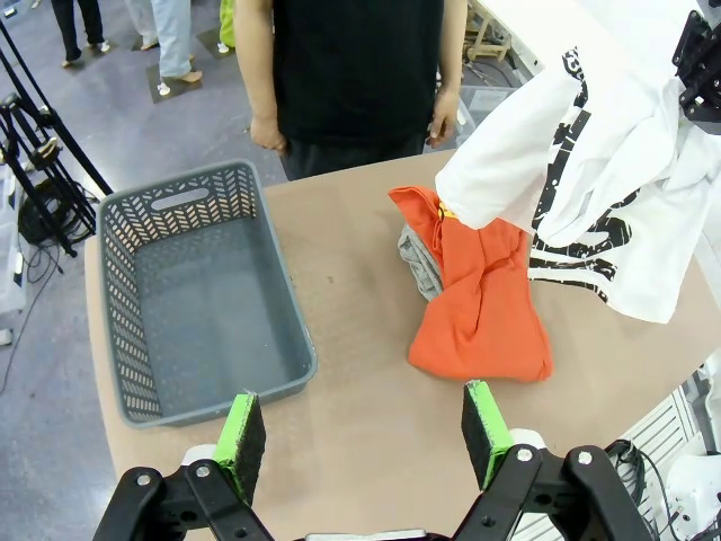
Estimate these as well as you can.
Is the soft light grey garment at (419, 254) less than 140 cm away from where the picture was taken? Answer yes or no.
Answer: yes
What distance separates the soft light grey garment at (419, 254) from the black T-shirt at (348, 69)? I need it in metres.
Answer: About 0.369 m, straight-line.
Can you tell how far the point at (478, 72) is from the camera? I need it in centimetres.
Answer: I'd estimate 223.8 cm.
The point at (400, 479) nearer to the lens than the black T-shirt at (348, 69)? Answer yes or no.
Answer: yes
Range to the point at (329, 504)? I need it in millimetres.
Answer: Around 459 mm.
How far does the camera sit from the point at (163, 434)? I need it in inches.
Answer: Close to 18.4 in.
